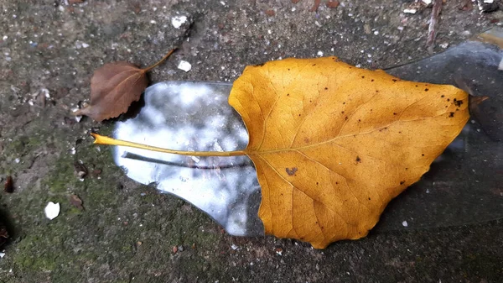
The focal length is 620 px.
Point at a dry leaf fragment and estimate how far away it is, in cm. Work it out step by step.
Location: (339, 143)
Edge pixels: (251, 158), (467, 117)
Size in the image = √((467 - 251)² + (158 - 117)²) = 220 px
Actual size ≈ 7.7 cm
Depth = focal length × actual size / size in the image = 620 × 7.7 / 220 = 21.7 cm
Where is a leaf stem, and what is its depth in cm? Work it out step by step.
Location: (161, 149)
Edge pixels: (94, 141), (245, 154)
Size in the image = √((245 - 94)² + (154 - 141)²) = 152 px
Actual size ≈ 5.6 cm
Depth = focal length × actual size / size in the image = 620 × 5.6 / 152 = 22.8 cm
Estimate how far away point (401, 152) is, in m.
0.213
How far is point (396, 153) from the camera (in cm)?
21.3
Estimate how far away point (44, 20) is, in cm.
25.2
